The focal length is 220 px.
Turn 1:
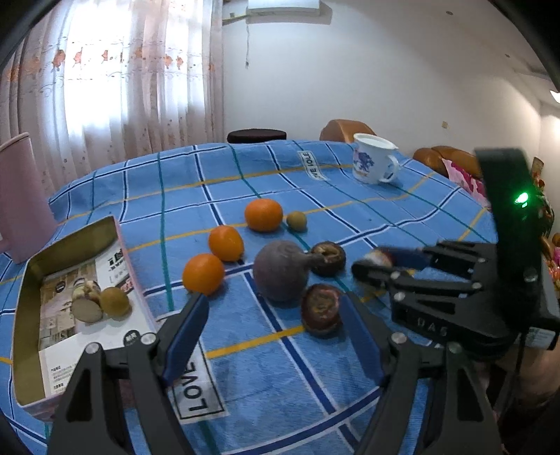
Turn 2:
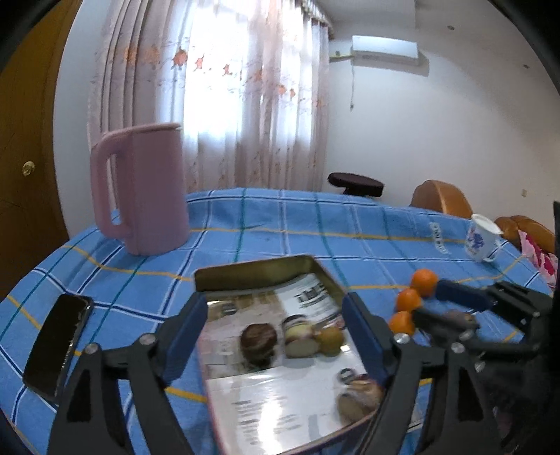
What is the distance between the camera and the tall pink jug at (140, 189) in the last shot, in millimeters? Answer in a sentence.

Along the camera's viewing axis, the tall pink jug at (140, 189) in the last shot is 277 mm out.

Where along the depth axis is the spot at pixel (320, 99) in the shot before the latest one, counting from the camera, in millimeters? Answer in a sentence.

The spot at pixel (320, 99) in the shot before the latest one sits 2027 mm from the camera.

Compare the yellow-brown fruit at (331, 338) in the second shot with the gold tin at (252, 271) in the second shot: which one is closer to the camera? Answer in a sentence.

Between the yellow-brown fruit at (331, 338) in the second shot and the gold tin at (252, 271) in the second shot, the one closer to the camera is the yellow-brown fruit.

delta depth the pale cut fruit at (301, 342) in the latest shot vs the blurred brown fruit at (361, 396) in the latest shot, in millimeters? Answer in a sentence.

The range offset of the pale cut fruit at (301, 342) in the latest shot beyond the blurred brown fruit at (361, 396) in the latest shot is 56 mm.

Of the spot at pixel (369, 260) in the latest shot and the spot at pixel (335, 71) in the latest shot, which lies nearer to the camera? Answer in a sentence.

Looking at the spot at pixel (369, 260) in the latest shot and the spot at pixel (335, 71) in the latest shot, what sits nearer the lens is the spot at pixel (369, 260) in the latest shot.

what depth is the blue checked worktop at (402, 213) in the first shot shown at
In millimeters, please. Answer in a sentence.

Seen from the camera, the blue checked worktop at (402, 213) in the first shot shown lies at a depth of 322 mm.

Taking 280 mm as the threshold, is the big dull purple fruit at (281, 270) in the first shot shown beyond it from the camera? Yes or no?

no

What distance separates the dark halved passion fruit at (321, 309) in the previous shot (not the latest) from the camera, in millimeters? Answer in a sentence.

Along the camera's viewing axis, the dark halved passion fruit at (321, 309) in the previous shot (not the latest) is 150 mm out.

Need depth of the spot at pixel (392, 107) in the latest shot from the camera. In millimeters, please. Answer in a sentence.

Seen from the camera, the spot at pixel (392, 107) in the latest shot lies at a depth of 1848 mm.

